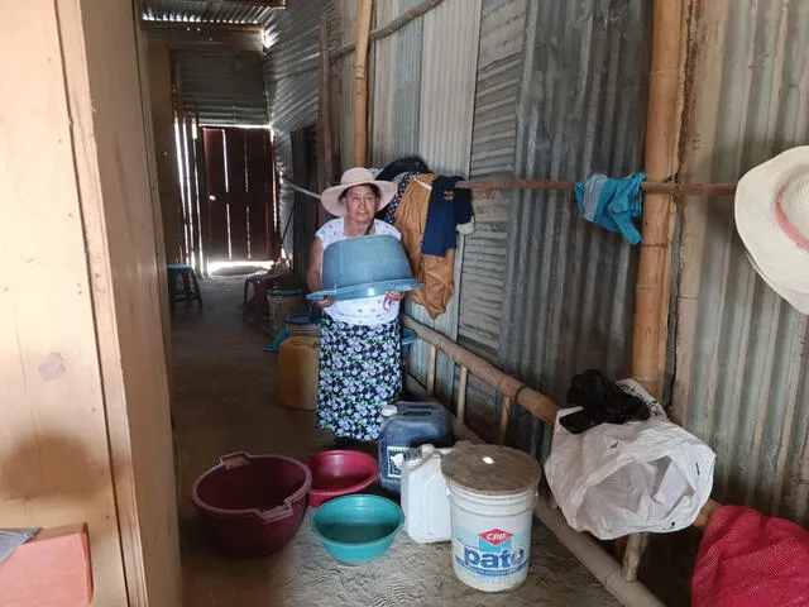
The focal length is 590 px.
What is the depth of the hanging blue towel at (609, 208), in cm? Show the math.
Edge pixels: (633, 173), (633, 245)
True size ~ 25.0 cm
Size in pixels = 245 - 173 = 72 px
Depth = focal length * true size / size in pixels = 590 * 25.0 / 72 = 204.9 cm
